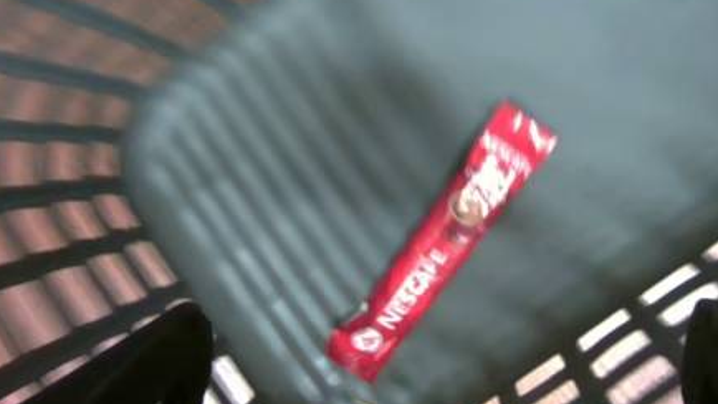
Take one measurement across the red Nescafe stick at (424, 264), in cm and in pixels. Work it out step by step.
Real size: about 15.7 cm
Edges: (349, 368), (531, 119)
Size in the image = sqrt((531 - 349)^2 + (368 - 119)^2) = 308 px
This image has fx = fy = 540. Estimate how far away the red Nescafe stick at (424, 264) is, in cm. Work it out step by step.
Distance = focal length * real size / size in the image = 540 * 15.7 / 308 = 27.5 cm
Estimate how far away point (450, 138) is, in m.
0.279
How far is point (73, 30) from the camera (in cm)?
21.5
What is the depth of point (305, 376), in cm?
28.5
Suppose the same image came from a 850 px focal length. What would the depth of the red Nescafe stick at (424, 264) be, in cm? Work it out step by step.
Distance = focal length * real size / size in the image = 850 * 15.7 / 308 = 43.3 cm
